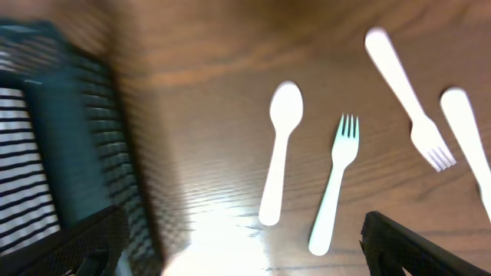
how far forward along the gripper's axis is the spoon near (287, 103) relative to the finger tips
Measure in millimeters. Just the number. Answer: 193
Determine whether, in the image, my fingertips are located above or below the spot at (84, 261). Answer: Above
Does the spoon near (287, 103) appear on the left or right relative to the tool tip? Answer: right
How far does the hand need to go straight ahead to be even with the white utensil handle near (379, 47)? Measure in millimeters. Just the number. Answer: 207
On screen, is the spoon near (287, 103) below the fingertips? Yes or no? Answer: No
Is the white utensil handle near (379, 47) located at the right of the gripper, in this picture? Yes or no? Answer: Yes
